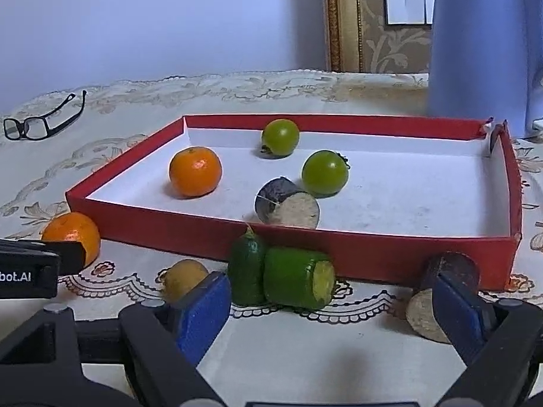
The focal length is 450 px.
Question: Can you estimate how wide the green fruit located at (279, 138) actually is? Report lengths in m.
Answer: Looks like 0.035 m.

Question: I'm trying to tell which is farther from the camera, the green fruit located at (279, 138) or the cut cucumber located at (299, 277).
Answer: The green fruit sits farther back.

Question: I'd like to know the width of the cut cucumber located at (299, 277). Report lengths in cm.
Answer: Best guess: 3.8 cm.

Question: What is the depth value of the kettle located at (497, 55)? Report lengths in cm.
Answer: 40.9 cm.

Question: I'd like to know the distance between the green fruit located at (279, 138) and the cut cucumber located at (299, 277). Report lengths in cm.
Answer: About 20.2 cm.

